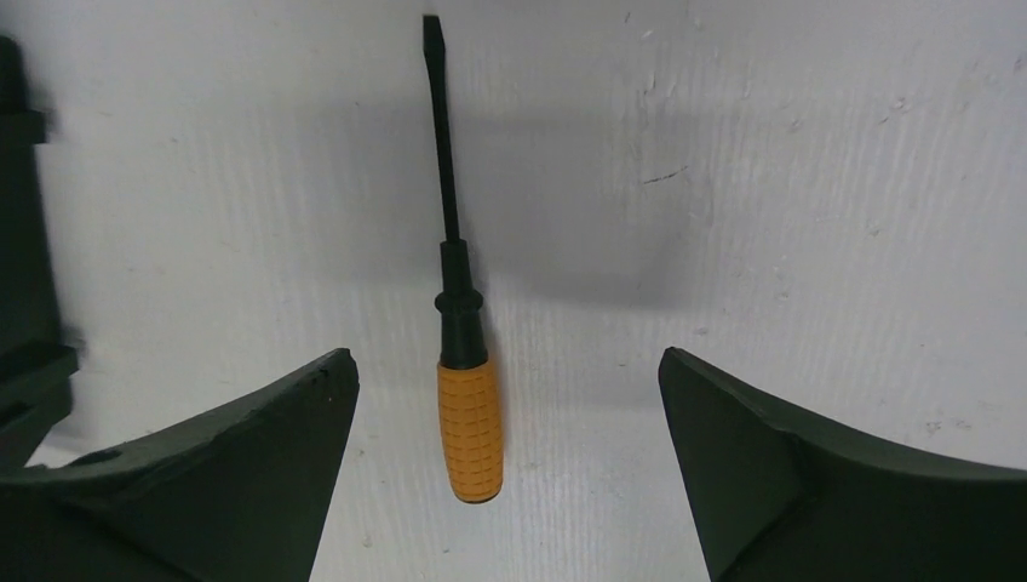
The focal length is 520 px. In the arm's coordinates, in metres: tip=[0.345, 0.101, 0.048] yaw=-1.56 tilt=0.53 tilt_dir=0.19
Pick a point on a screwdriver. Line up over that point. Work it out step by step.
Screwdriver: pixel (469, 391)
Where the gripper would land: (521, 311)
Offset right in the image ~ -0.015 m
Offset up in the image ~ -0.022 m
Image right, in the arm's axes = (cos(yaw), sin(yaw)) = (cos(-1.56), sin(-1.56)) = (0.011, -1.000)
Image up, in the arm's axes = (-sin(yaw), cos(yaw)) = (1.000, 0.011)
Move = offset right * image right + offset up * image up = -0.015 * (0.011, -1.000) + (-0.022) * (1.000, 0.011) = (-0.022, 0.015) m
New position = tip + move = (0.345, 0.101) + (-0.022, 0.015) = (0.323, 0.116) m
Distance to move = sqrt((-0.022)**2 + 0.015**2) = 0.027 m
Lined up before moving (within 0.02 m)? 0.027 >= 0.02, so no
